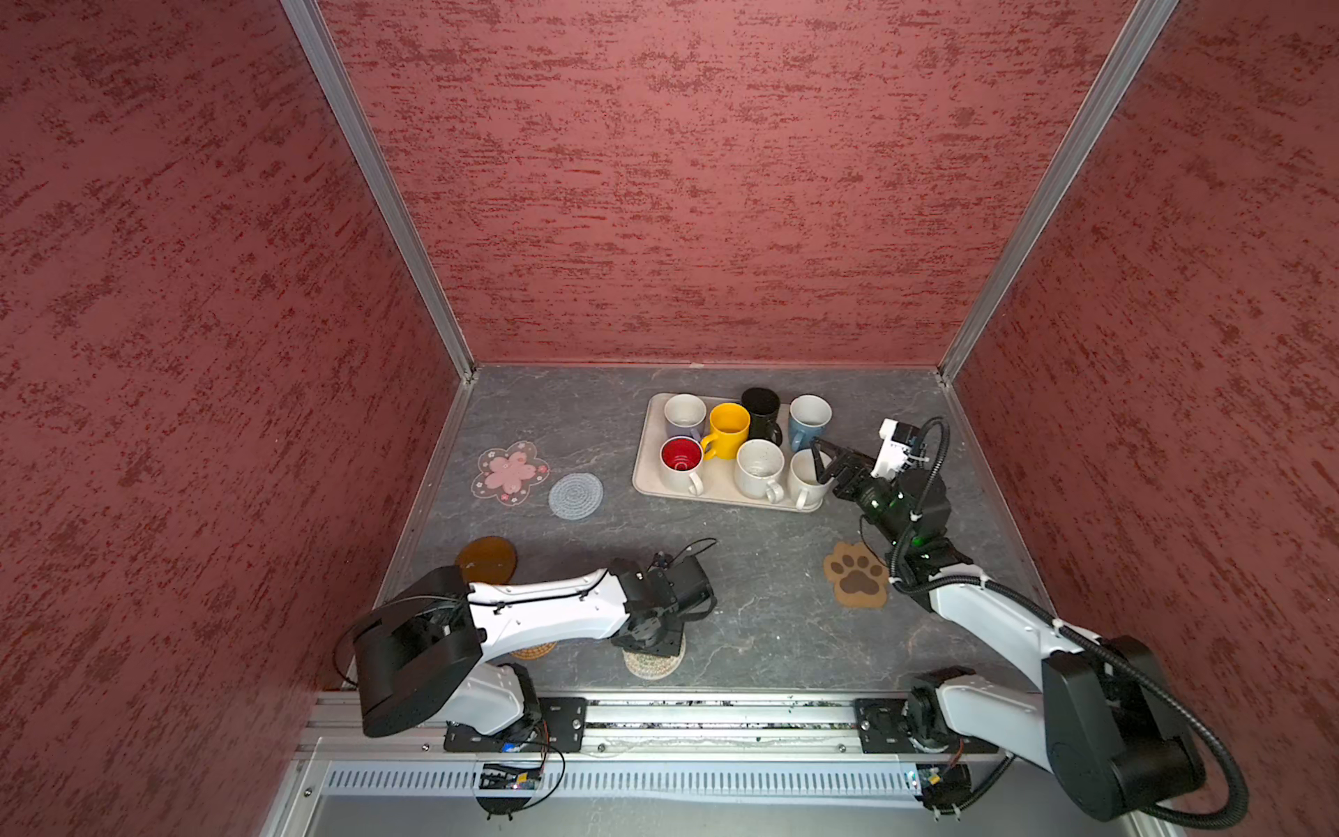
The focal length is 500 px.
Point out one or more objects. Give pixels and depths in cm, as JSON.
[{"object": "brown paw coaster", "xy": [858, 575], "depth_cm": 89.8}, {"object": "white mug purple band", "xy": [684, 414], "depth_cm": 109.5}, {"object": "yellow mug", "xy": [730, 421], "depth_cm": 105.6}, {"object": "white mug", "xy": [759, 465], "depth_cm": 102.6}, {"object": "black mug", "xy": [761, 403], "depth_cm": 105.4}]
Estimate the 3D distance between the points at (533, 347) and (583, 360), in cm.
12.3
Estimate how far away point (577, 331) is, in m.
1.192
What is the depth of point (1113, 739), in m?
0.414
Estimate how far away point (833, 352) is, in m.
1.238
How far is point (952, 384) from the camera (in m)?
1.270
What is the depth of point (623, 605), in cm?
56.7
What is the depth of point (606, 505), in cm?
100.2
